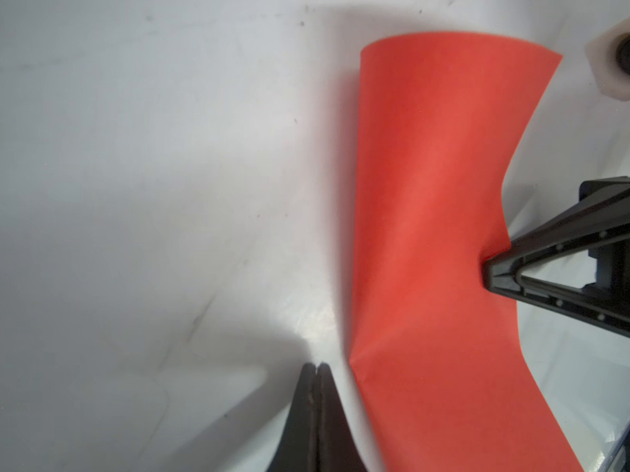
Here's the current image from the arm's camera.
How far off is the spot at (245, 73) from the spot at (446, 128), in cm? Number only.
6.6

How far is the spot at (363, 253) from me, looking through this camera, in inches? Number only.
3.9

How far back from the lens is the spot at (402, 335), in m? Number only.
0.116

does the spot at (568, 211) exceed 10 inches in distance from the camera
no

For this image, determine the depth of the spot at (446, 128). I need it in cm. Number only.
8.7

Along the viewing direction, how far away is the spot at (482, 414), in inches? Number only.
5.2

